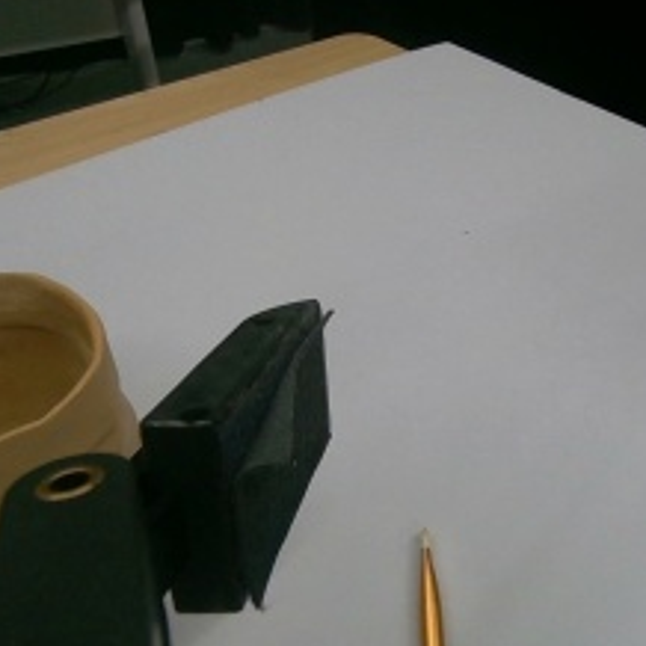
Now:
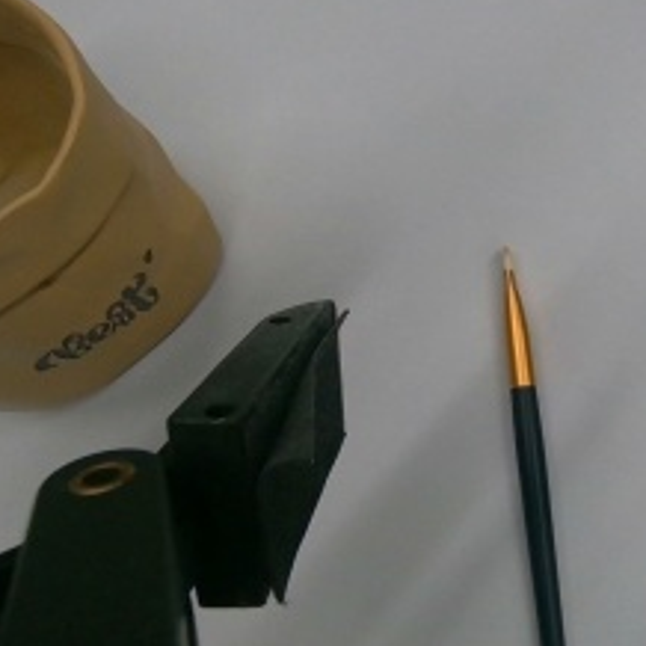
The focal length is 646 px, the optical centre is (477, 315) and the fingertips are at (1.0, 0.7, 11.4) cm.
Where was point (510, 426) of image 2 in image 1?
out of view
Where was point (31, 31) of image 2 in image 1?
[70, 317]
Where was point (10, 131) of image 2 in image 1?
[2, 401]
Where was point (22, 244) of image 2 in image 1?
[6, 467]
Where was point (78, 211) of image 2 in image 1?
[62, 447]
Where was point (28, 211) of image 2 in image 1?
[26, 436]
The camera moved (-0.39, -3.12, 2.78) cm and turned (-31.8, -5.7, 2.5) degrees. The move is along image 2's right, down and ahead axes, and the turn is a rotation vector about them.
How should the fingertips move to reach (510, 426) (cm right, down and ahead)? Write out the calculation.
Same point in image 1: out of view, so can't triangulate
Estimated depth ≈ 18.6 cm
Right of the camera = (x − centre x) × depth / focal length = (510 − 477) × 18.6 / 646 = 1.0 cm
Down from the camera = (y − centre y) × depth / focal length = (426 − 315) × 18.6 / 646 = 3.2 cm
From the fingertips = (right, down, depth) − fingertips = (1.0, 3.2, 18.6) − (1.0, 0.7, 11.4) = (0.0, 2.5, 7.2) cm
Is that point where the fingertips would close? no
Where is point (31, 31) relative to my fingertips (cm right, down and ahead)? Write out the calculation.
Same point in image 1: (70, 317)
Lens distortion: small
Without the rotation = (70, 317) rotated by (31.8, 5.7, -2.5) degrees = (93, -50)
Shift in y = -50 − 31 = -81 px
Pixels from centre = -50 − 315 = -365 px
Depth = (focal length × move down − pixels from centre × move ahead) / shift = (646 × (-3.12) − (-365) × 2.78) / (-81) = (-2015.52 − (-1014.7)) / (-81) = -1000.82 / (-81) = 12.4 cm
Right of the camera ≈ -8.7 cm
Down from the camera ≈ -5.6 cm
From the fingertips = (right, down, depth) − fingertips = (-8.7, -5.6, 12.4) − (1.0, 0.7, 11.4) = (-9.7, -6.3, 1.0) cm
Is that point where the fingertips would close? no
